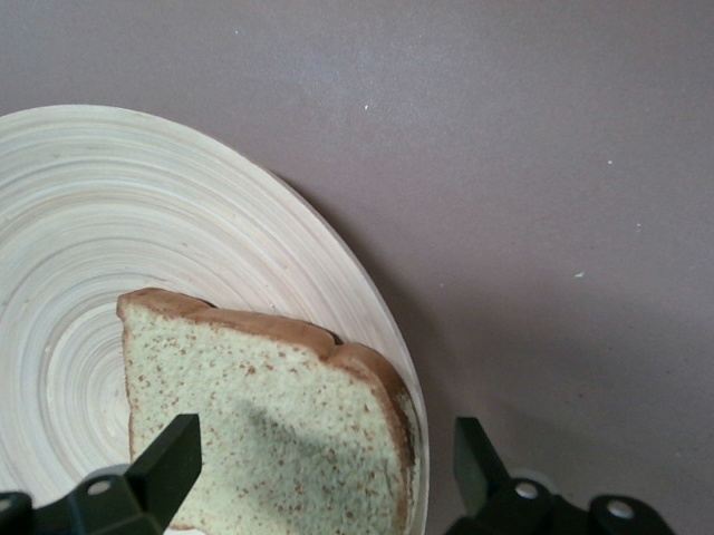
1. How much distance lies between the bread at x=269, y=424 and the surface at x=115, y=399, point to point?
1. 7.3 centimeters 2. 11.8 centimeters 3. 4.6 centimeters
2.
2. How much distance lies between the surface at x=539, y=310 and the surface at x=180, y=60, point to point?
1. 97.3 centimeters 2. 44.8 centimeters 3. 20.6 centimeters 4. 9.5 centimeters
3.
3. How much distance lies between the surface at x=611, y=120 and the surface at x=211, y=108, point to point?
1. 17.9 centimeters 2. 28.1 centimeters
1.
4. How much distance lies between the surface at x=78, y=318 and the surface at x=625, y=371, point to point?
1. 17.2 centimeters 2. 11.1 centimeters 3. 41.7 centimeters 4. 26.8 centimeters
4.
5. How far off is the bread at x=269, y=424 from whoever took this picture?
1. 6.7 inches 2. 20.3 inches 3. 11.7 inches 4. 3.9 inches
1.
